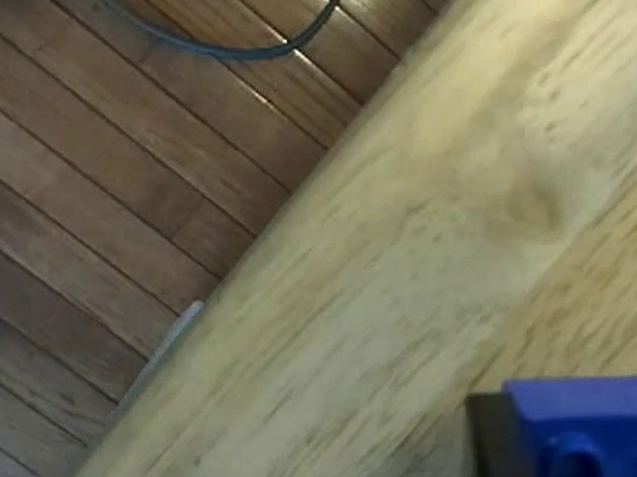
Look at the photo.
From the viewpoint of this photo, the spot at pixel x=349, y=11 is 42.8 inches away.
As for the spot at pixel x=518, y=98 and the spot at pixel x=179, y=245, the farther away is the spot at pixel x=179, y=245.
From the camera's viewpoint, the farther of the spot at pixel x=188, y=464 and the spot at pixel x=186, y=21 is the spot at pixel x=186, y=21.
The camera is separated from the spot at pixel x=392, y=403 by 8.4 inches.
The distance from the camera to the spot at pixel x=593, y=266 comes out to 8.3 inches.
